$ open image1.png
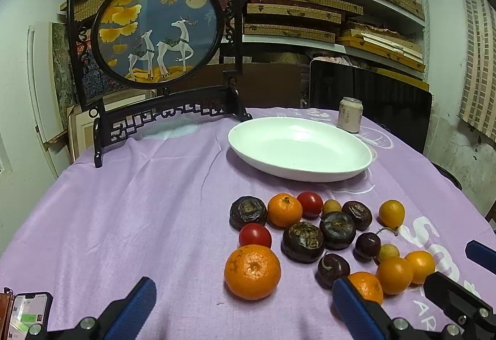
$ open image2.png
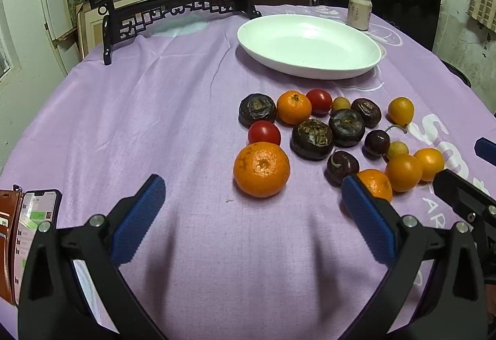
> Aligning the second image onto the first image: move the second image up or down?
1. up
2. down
2.
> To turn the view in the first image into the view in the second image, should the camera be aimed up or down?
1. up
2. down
2.
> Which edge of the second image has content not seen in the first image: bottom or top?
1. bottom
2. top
1.
